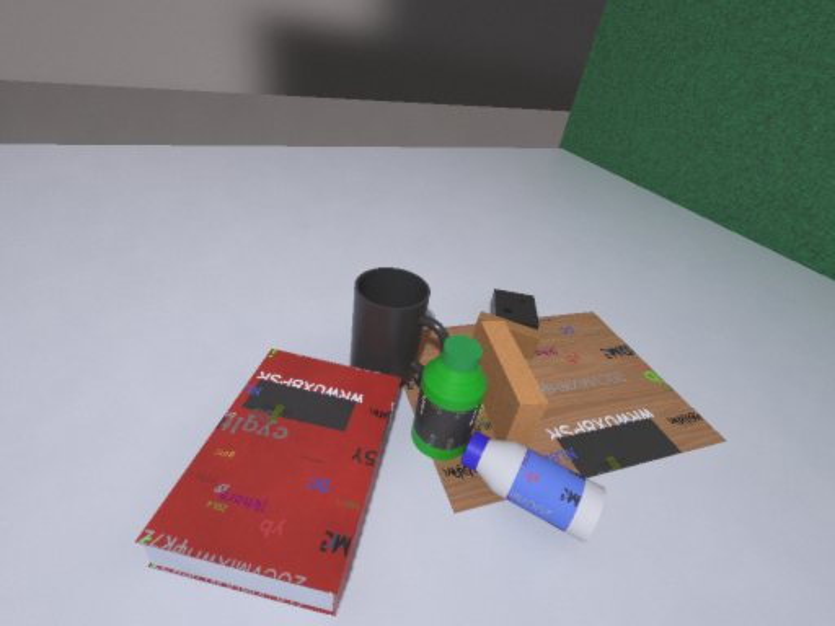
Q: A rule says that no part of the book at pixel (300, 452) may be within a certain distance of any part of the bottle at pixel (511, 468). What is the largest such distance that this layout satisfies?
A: 7 centimeters
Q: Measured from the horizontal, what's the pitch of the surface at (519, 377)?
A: 1 degree
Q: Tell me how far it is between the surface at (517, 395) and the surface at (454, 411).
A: 6 centimeters
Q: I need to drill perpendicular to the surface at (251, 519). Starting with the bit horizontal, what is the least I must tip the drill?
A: 90 degrees
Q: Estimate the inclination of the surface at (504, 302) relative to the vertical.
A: 89 degrees
